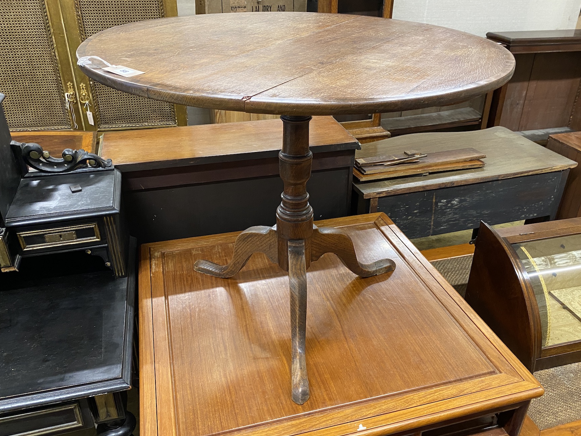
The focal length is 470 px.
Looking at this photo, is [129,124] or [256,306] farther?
[129,124]

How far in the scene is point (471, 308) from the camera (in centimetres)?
148

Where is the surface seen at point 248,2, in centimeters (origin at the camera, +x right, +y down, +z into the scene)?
(-21, -110, 242)

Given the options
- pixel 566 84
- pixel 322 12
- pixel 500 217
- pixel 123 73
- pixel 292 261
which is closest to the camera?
pixel 123 73

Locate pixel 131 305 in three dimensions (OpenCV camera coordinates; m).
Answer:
(-0.45, 0.24, 1.33)

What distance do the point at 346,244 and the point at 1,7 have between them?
6.50 ft

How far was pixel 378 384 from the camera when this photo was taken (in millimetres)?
1165

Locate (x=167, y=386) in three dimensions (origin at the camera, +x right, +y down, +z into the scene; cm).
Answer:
(-30, 42, 117)

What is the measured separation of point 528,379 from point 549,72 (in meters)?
3.07

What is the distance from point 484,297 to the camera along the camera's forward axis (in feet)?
5.35

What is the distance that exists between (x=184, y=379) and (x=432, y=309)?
0.75 metres

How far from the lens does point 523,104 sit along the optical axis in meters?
3.57

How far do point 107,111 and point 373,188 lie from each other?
5.01 feet

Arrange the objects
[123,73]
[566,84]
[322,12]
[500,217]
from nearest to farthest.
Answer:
[123,73]
[500,217]
[322,12]
[566,84]

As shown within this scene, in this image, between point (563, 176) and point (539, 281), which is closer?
point (539, 281)

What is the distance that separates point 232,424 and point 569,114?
12.3 ft

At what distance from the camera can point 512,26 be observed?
3.55 meters

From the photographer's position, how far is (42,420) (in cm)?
111

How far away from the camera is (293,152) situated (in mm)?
1177

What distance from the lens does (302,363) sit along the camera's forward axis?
1.18 metres

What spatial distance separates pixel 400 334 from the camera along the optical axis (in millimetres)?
1332

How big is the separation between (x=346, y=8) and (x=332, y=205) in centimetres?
136

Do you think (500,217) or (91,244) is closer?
(91,244)
